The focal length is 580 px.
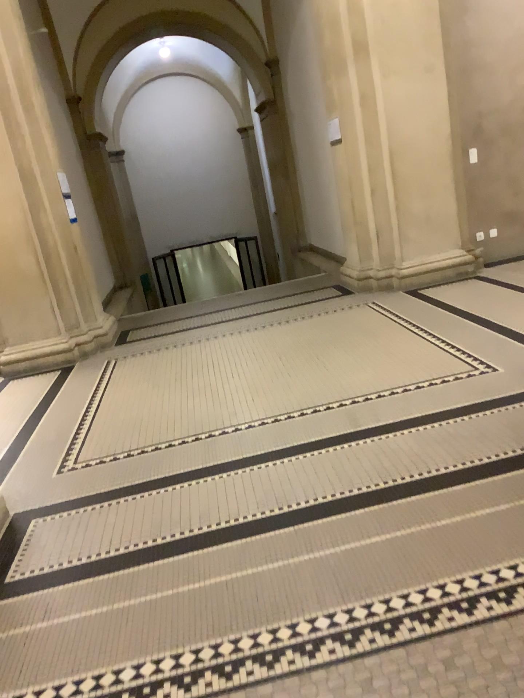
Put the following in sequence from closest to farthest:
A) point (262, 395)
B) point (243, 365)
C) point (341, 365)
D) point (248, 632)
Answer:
1. point (248, 632)
2. point (262, 395)
3. point (341, 365)
4. point (243, 365)

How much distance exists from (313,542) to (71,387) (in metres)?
3.20

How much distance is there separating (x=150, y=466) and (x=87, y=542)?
2.22ft

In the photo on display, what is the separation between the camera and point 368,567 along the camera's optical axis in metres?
2.05

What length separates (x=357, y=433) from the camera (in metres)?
3.07

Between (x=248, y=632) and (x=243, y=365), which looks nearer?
(x=248, y=632)

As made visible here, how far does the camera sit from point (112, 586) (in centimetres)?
221

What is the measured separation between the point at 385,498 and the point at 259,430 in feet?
3.55

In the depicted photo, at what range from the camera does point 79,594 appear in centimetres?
220

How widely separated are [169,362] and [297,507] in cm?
272

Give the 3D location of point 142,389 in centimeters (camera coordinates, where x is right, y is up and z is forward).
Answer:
(-91, -37, 443)

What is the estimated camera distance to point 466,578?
190 centimetres

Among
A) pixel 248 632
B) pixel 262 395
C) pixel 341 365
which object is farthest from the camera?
pixel 341 365

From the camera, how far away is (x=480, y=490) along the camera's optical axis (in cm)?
235

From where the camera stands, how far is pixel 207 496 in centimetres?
274

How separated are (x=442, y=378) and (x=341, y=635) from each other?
2.07m

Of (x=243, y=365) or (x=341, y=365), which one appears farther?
(x=243, y=365)

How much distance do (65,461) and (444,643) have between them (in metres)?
2.48

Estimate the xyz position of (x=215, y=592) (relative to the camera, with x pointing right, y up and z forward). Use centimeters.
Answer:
(-16, -90, 206)

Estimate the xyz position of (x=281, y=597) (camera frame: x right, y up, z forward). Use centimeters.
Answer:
(7, -88, 198)

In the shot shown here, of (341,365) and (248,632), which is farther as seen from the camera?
(341,365)

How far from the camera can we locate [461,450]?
2699 millimetres

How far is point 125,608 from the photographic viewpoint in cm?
208
